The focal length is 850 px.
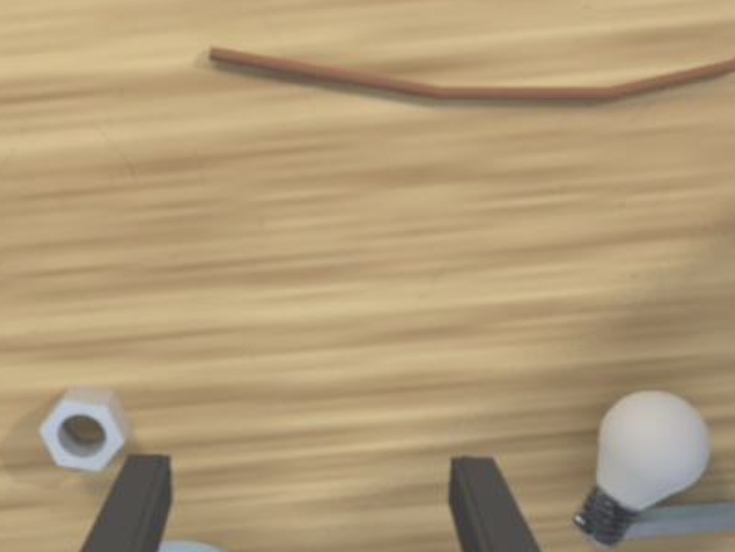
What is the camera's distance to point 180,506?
237mm

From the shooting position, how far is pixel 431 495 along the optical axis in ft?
0.798

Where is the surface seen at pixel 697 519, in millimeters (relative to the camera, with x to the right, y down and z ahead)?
(92, 69, 244)

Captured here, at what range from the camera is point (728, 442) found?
247mm

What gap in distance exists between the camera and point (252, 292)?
8.68 inches

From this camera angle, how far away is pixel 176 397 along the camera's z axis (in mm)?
227

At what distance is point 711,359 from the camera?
0.239m

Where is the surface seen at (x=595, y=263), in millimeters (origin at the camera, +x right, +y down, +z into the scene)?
(59, -3, 227)

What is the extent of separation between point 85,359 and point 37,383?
0.050ft

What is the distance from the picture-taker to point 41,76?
0.200m

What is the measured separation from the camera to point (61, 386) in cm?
22.3

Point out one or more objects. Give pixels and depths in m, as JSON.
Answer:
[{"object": "bulb", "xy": [641, 462], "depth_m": 0.217}, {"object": "nut", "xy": [76, 445], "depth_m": 0.223}]

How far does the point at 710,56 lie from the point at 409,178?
77 mm
